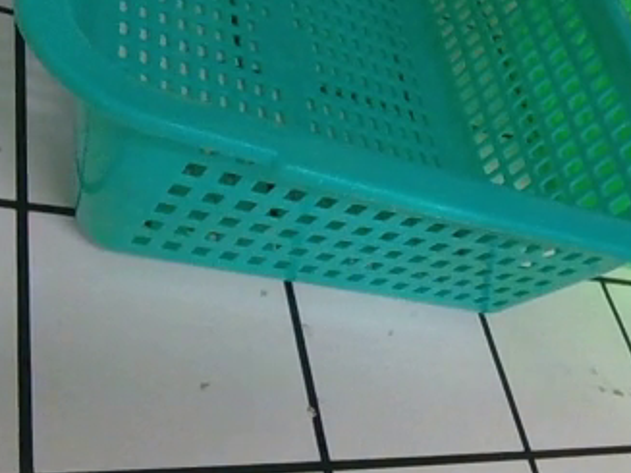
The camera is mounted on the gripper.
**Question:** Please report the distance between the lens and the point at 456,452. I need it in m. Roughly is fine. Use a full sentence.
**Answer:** The point at 456,452 is at a depth of 0.30 meters.

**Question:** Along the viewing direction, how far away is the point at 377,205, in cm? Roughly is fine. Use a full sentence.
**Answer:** From where the picture was taken, the point at 377,205 is about 24 centimeters away.

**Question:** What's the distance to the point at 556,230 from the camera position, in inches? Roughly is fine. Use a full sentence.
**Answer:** The point at 556,230 lies at roughly 9 inches from the camera.

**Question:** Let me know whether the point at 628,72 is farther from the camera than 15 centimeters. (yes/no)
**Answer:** Yes

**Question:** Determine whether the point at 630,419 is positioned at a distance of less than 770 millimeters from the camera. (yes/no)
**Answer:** Yes

